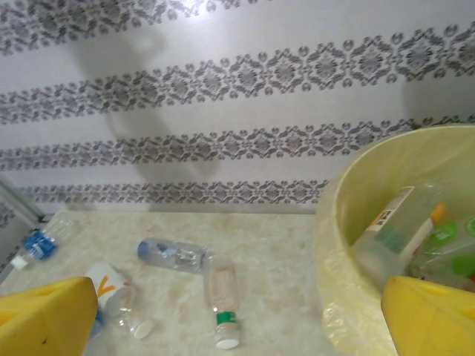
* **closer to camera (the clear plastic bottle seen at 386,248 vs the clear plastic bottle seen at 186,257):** clear plastic bottle seen at 386,248
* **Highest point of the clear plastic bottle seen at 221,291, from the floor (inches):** 2
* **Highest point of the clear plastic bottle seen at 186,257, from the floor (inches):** 2
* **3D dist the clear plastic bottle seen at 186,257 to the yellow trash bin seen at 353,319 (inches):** 16
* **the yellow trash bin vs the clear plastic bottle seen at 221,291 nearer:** yellow trash bin
